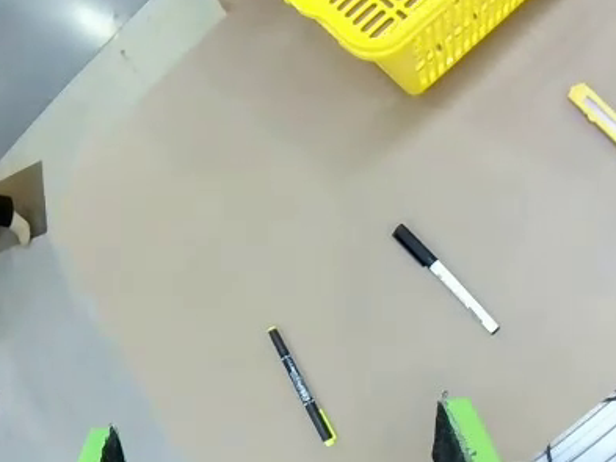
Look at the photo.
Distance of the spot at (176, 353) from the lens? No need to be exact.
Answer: around 611mm
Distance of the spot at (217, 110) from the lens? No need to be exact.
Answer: around 643mm
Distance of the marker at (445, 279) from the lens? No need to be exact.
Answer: around 527mm
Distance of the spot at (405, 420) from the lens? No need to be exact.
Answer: around 521mm
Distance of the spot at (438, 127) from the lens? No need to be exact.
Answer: around 555mm
